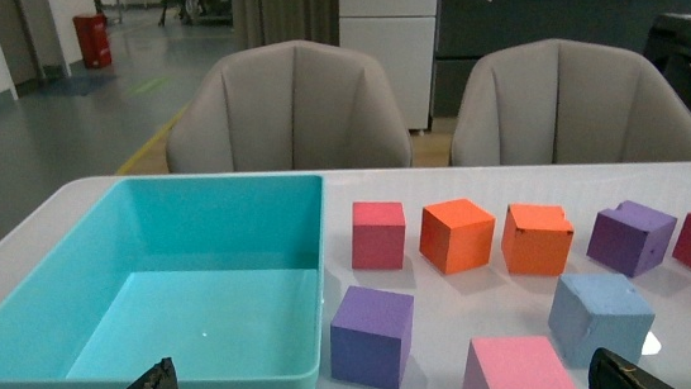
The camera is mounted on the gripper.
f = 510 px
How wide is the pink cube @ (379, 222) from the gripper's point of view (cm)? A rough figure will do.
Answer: Best guess: 6 cm.
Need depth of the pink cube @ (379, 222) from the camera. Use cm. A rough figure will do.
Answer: I'd estimate 56 cm.
